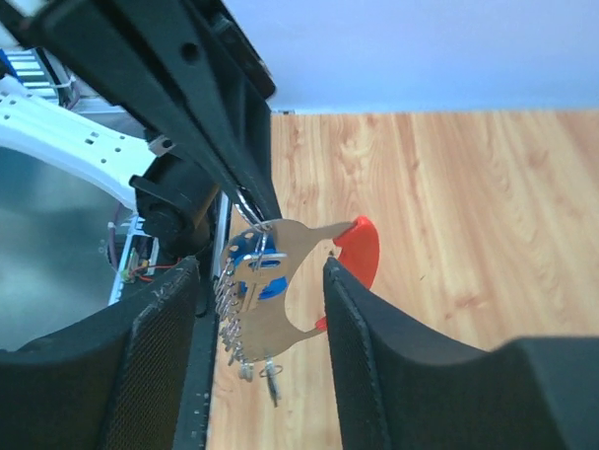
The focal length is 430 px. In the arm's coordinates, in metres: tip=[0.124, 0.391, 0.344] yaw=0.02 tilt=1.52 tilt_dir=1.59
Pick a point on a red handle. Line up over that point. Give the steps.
Red handle: at (358, 242)
Where the gripper would land: (278, 438)
Gap right in the picture: about 0.043 m
Gap up in the picture: about 0.035 m
Picture right, in the arm's axes = (cos(yaw), sin(yaw)) = (cos(0.02), sin(0.02)) = (1.000, 0.020)
Picture up, in the arm's axes = (-sin(yaw), cos(yaw)) = (-0.020, 1.000)
Move = gap right * picture right + gap up * picture up = 0.043 * (1.000, 0.020) + 0.035 * (-0.020, 1.000) = (0.042, 0.036) m
New position = tip + move = (0.124, 0.391) + (0.042, 0.036) = (0.166, 0.427) m
Distance to move = sqrt(0.042^2 + 0.036^2) = 0.055 m
Lined up to begin with (within 0.02 m)? 0.055 >= 0.02, so no
